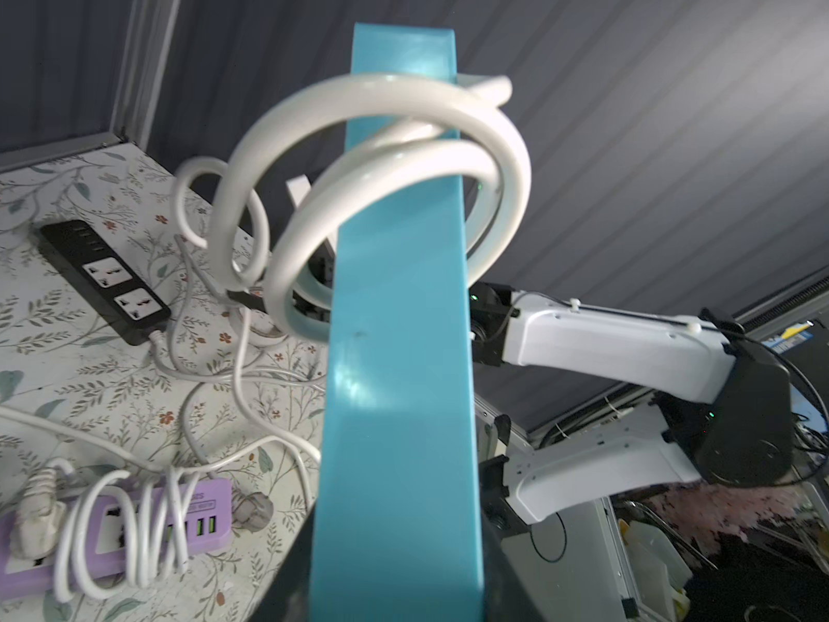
Q: Does hugging the left side of the frame give more or less clearance from the purple power strip at column 11, row 577 than hugging the right side?
a: more
b: less
A: b: less
Q: If a portrait-mode effect kept the foreground crisp and blurred the background, which of the black power strip at column 73, row 247 or the purple power strip at column 11, row 577 would end up blurrier?
a: the purple power strip
b: the black power strip
A: b: the black power strip
